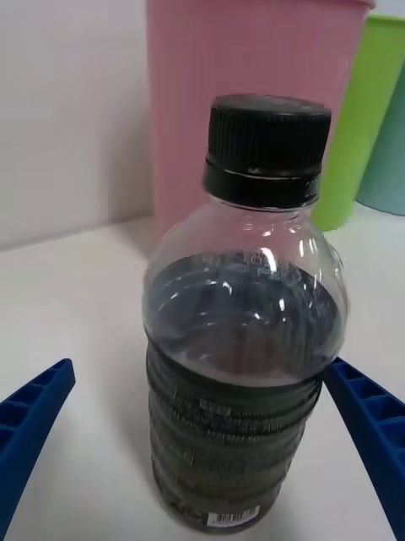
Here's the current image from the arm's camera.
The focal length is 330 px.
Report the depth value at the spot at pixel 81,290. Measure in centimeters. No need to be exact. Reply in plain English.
The distance from the camera to the spot at pixel 81,290 is 31 cm.
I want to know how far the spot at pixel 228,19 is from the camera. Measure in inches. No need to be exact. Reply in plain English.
Along the camera's viewing axis, the spot at pixel 228,19 is 7 in out.
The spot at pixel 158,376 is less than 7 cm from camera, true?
no
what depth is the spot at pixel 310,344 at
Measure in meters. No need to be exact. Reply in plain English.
The spot at pixel 310,344 sits 0.10 m from the camera.
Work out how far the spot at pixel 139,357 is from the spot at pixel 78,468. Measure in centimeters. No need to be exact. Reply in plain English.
The spot at pixel 139,357 and the spot at pixel 78,468 sit about 8 cm from each other.
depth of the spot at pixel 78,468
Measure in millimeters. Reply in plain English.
From the viewpoint of this photo, the spot at pixel 78,468 is 186 mm away.
